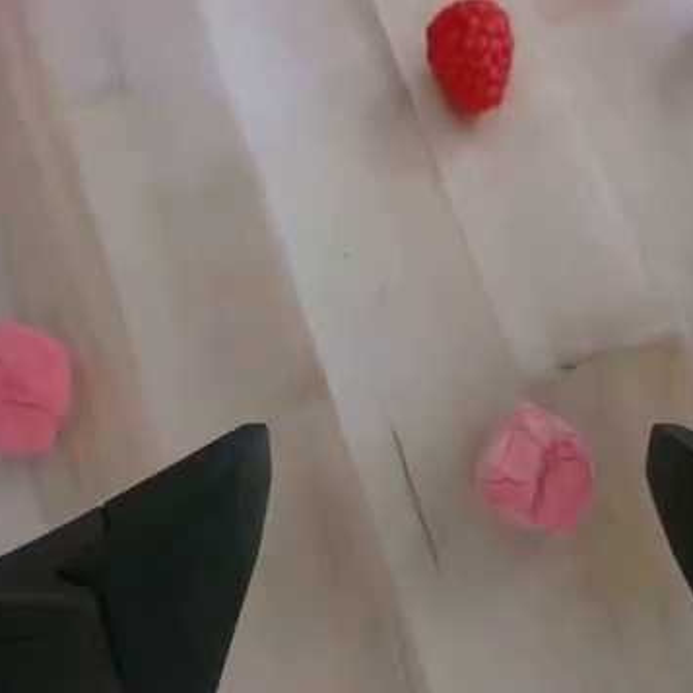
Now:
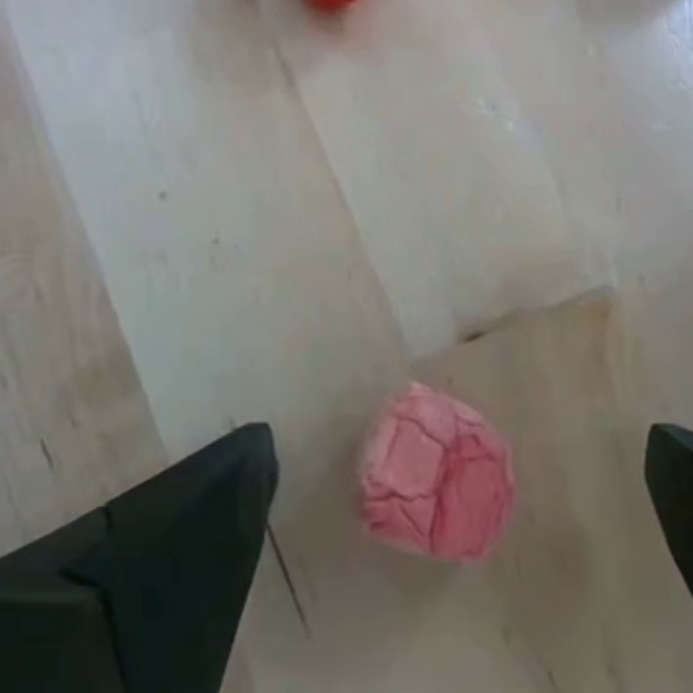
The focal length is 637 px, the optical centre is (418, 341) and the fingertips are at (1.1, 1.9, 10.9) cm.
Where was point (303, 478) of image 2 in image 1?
[440, 466]
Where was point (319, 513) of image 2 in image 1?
[453, 491]
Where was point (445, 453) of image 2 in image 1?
[545, 453]
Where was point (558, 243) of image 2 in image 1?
[638, 294]
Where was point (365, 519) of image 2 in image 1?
[486, 496]
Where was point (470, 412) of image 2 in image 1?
[565, 424]
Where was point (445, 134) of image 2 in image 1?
[552, 209]
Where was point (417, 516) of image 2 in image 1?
[523, 496]
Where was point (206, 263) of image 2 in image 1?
[375, 305]
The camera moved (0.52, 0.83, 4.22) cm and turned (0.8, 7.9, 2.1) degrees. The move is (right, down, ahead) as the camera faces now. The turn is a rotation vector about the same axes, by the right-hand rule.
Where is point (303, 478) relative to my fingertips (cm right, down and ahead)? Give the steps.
Same point in image 1: (440, 466)
Lens distortion: small
Corrected for the turn = (440, 466) rotated by (-0.8, -7.9, -2.1) degrees = (357, 477)
Disparity in x = 357 - 303 = 54 px
Pixels from centre = 357 - 418 = -61 px
Depth = (focal length × move right - pixels from centre × move ahead) / disparity = (637 × 0.52 - (-61) × 4.22) / 54 = (331.24 - (-257.42)) / 54 = 588.66 / 54 = 10.9 cm
Right of the camera = (x - centre x) × depth / focal length = (303 - 418) × 10.9 / 637 = -2.0 cm
Down from the camera = (y - centre y) × depth / focal length = (478 - 341) × 10.9 / 637 = 2.3 cm
Offset = (right, down, depth) - fingertips = (-2.0, 2.3, 10.9) - (1.1, 1.9, 10.9) = (-3.1, 0.4, 0.0) cm
Between the fingers? maybe
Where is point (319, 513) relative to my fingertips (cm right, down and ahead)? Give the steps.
Same point in image 1: (453, 491)
Lens distortion: small
Corrected for the turn = (453, 491) rotated by (-0.8, -7.9, -2.1) degrees = (371, 501)
Disparity in x = 371 - 319 = 52 px
Pixels from centre = 371 - 418 = -47 px
Depth = (focal length × move right - pixels from centre × move ahead) / disparity = (637 × 0.52 - (-47) × 4.22) / 52 = (331.24 - (-198.34)) / 52 = 529.58 / 52 = 10.2 cm
Right of the camera = (x - centre x) × depth / focal length = (319 - 418) × 10.2 / 637 = -1.6 cm
Down from the camera = (y - centre y) × depth / focal length = (513 - 341) × 10.2 / 637 = 2.8 cm
Offset = (right, down, depth) - fingertips = (-1.6, 2.8, 10.2) - (1.1, 1.9, 10.9) = (-2.7, 0.9, -0.7) cm
Between the fingers? maybe
